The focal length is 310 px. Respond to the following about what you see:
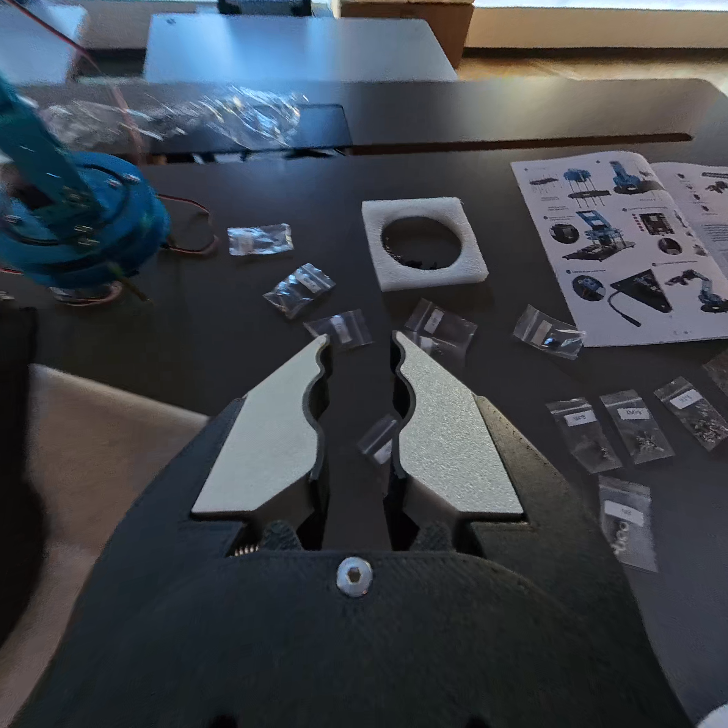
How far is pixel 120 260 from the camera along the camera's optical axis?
0.788 feet

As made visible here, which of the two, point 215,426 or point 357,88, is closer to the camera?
point 215,426

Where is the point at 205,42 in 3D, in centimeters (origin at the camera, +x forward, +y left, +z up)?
(124.4, 64.6, 130.9)

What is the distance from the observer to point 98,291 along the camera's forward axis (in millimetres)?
290

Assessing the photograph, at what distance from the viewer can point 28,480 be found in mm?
222

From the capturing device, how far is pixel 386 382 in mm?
279

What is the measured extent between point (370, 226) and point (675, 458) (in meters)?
0.361

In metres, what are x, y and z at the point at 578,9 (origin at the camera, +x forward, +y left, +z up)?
(2.533, -1.781, 2.938)

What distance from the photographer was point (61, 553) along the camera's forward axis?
0.207m

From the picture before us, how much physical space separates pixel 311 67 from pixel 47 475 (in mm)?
1626

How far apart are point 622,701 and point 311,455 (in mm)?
62

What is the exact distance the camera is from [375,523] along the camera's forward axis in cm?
23.1

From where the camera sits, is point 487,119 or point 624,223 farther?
point 487,119

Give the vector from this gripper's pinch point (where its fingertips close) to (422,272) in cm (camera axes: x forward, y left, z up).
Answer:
(16.3, -6.1, 8.0)

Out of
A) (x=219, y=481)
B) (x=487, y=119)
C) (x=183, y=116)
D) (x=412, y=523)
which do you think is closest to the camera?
(x=219, y=481)

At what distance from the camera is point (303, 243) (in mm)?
338

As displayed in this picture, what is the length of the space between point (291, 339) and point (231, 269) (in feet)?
0.345

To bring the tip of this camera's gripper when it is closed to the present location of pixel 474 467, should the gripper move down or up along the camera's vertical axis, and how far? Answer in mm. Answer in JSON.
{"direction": "down", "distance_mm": 39}

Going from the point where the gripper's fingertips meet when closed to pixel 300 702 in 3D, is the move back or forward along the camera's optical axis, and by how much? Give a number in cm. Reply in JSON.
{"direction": "back", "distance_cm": 11.4}

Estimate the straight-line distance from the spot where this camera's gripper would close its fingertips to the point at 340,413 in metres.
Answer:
0.126

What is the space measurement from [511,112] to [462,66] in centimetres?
309.8

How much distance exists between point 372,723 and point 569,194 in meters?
0.520

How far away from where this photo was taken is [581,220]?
37.9cm

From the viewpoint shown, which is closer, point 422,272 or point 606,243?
point 422,272

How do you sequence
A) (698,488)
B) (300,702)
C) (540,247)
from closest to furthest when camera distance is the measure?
(300,702) < (698,488) < (540,247)

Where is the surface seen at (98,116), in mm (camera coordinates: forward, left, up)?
(392, 341, 317)

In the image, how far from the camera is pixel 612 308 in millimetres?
329
